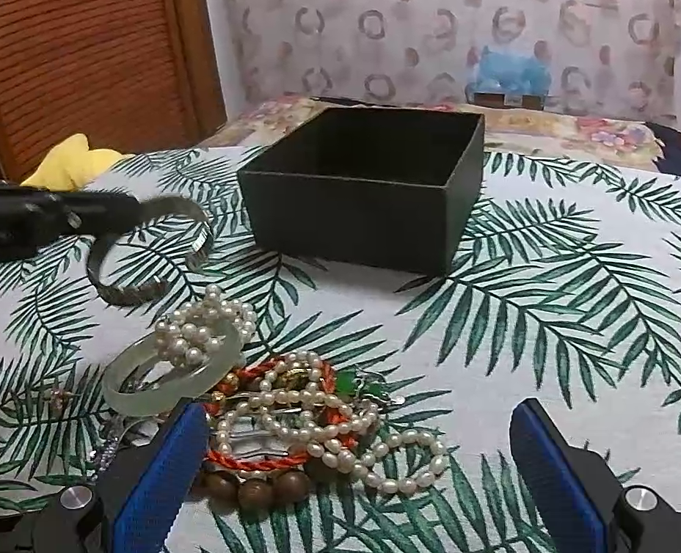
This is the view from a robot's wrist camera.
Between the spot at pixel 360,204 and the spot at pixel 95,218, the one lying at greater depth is the spot at pixel 360,204.
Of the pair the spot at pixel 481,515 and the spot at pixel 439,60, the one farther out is the spot at pixel 439,60.
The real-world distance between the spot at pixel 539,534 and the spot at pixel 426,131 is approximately 27.9 cm.
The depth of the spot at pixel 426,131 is 32.4 cm.
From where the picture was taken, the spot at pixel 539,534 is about 13.0 cm away.
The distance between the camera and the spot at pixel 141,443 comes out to 18.2 cm.
